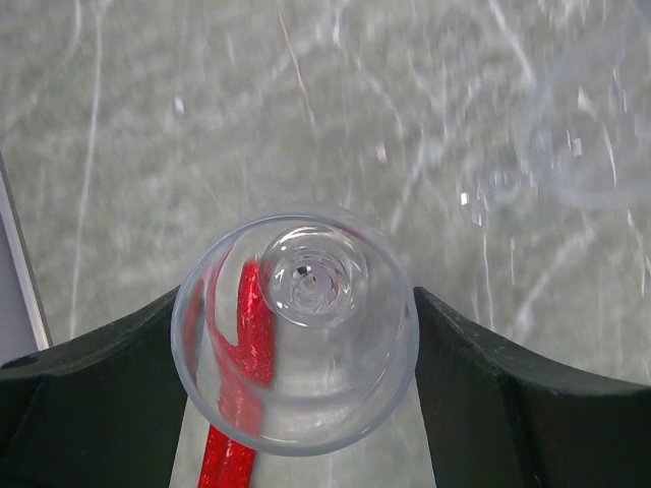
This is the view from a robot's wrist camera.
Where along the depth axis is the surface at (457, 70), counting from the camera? Close to 34.7 cm.
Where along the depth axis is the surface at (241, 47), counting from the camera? Close to 35.6 cm.
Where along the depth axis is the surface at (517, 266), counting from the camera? Close to 33.4 cm.
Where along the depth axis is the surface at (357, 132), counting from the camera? Close to 34.7 cm.
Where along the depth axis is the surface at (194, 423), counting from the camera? Close to 33.4 cm.
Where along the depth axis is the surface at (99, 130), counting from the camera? Close to 35.6 cm.
